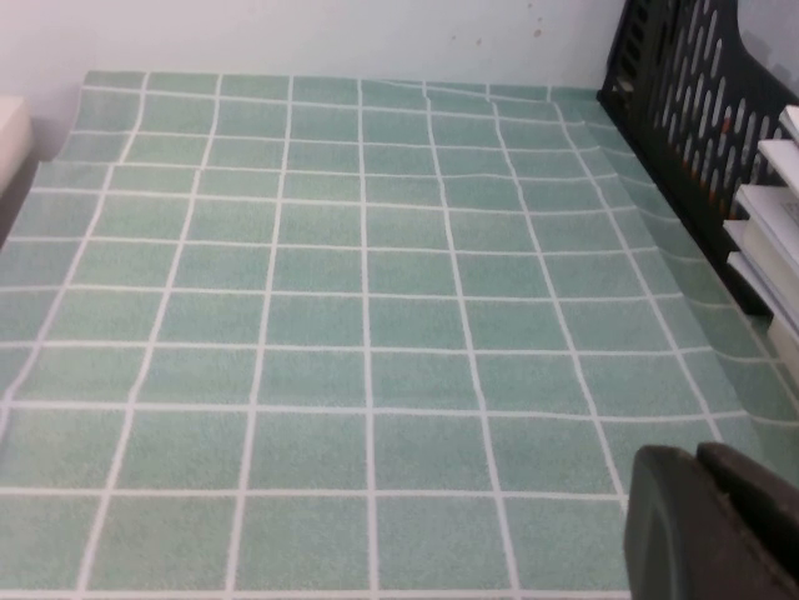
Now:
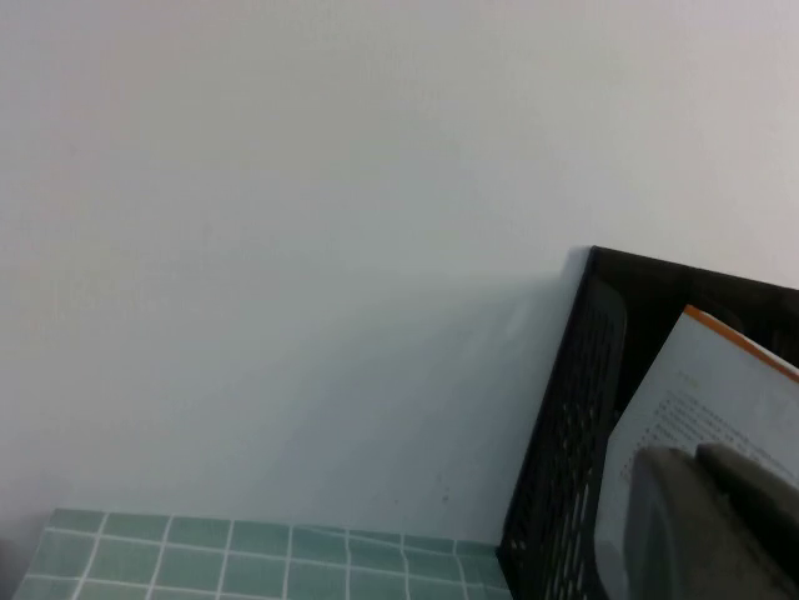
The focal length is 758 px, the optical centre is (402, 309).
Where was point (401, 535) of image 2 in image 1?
[486, 84]
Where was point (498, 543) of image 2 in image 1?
[600, 86]
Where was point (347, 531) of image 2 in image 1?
[424, 83]
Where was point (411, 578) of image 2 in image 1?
[502, 120]
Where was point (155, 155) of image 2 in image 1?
out of view
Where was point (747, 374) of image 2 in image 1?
out of view
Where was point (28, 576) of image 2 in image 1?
[72, 133]
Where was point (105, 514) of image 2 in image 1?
[146, 73]
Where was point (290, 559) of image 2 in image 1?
[362, 108]
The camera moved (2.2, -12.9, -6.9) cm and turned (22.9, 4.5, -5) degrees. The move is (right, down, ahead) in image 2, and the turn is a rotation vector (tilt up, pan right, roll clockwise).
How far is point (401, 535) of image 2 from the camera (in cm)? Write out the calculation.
Same point in image 1: (486, 84)
Lens distortion: small
Without the rotation = (486, 84) rotated by (-22.9, -4.5, 5) degrees = (429, 399)
Parallax in y = 399 - 535 = -136 px
Pixels from centre = 399 - 309 = 90 px
Depth = (focal length * move down - pixels from centre * move ahead) / parallax = (758 * (-12.9) - 90 * (-6.9)) / (-136) = (-9778.2 - (-621)) / (-136) = -9157.2 / (-136) = 67.3 cm
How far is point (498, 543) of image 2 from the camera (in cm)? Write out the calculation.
Same point in image 1: (600, 86)
Lens distortion: small
Without the rotation = (600, 86) rotated by (-22.9, -4.5, 5) degrees = (537, 411)
Parallax in y = 411 - 543 = -132 px
Pixels from centre = 411 - 309 = 102 px
Depth = (focal length * move down - pixels from centre * move ahead) / parallax = (758 * (-12.9) - 102 * (-6.9)) / (-132) = (-9778.2 - (-703.8)) / (-132) = -9074.4 / (-132) = 68.7 cm
